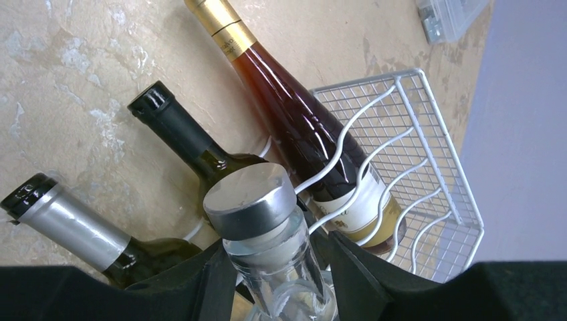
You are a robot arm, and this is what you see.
Prompt: To reach the green bottle at [42, 206] from the image centre, should the gripper move towards or away from the image's left edge?
Response: towards

Prompt: After a horizontal flip of the picture, which one should I tell a viewer is the leftmost, the silver cap at [251, 200] or the green bottle at [42, 206]?
Response: the silver cap

Prompt: Suppose a sound pulse were emitted from the camera. Which would it hit later, the silver cap at [251, 200] or the green bottle at [42, 206]?
Response: the green bottle

